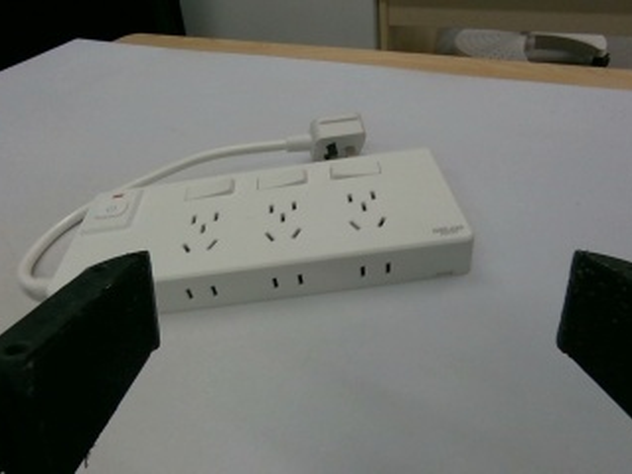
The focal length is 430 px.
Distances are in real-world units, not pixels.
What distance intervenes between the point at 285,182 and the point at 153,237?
0.08 meters

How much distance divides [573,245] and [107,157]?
1.133 feet

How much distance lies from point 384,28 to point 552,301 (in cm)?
145.2

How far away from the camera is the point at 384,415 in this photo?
0.17 metres

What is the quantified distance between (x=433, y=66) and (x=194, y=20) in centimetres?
153.6

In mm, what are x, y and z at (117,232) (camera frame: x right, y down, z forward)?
(-110, -3, 239)

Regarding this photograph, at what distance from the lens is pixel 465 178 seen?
11.00 inches

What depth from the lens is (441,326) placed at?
19.7cm

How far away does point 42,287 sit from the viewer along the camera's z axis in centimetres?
23.3

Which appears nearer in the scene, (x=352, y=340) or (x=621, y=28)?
(x=352, y=340)

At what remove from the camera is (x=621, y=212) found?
9.45 inches

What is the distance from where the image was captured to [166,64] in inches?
20.35

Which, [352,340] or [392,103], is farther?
[392,103]

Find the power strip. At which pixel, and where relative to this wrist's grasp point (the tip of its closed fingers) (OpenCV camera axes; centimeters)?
[295,232], offset (-2.0, -0.9, 10.9)

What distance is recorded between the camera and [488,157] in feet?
0.97

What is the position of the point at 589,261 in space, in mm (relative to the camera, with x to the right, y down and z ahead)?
(53, 5, 83)

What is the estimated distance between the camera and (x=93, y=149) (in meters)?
0.37

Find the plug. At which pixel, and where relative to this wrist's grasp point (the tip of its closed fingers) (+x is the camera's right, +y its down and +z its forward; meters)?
(336, 133), offset (0.004, -0.074, 0.169)

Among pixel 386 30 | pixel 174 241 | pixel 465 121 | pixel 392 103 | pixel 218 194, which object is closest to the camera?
pixel 174 241
